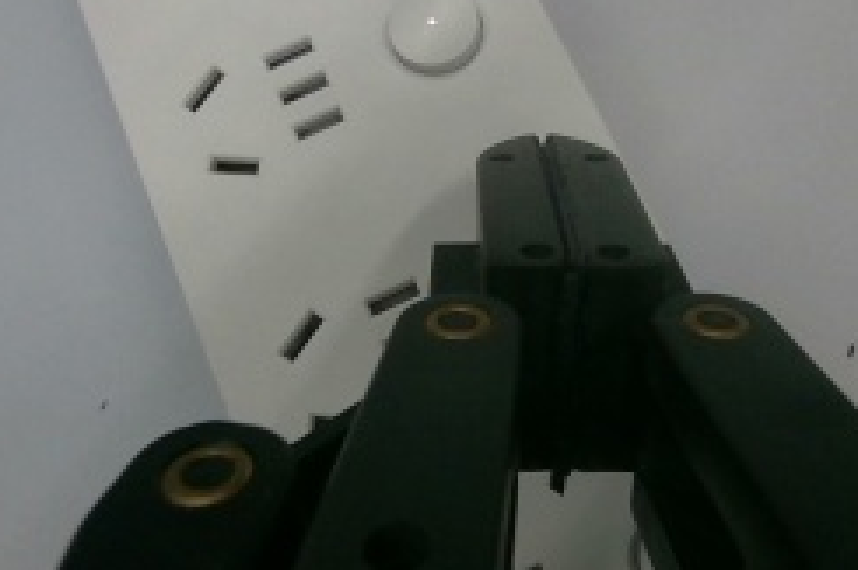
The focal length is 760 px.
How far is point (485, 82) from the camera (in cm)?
11.6
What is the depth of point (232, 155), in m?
0.117
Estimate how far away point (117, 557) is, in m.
0.054
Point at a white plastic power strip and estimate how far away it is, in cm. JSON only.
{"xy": [330, 54], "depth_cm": 11.9}
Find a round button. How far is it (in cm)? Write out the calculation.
Position in the image: (436, 26)
Edges: (386, 29), (481, 29)
Apparent span = 481 - 386 = 95 px
Actual span ≈ 1.5 cm
Distance = focal length · actual span / apparent span = 760 · 1.5 / 95 = 12.0 cm
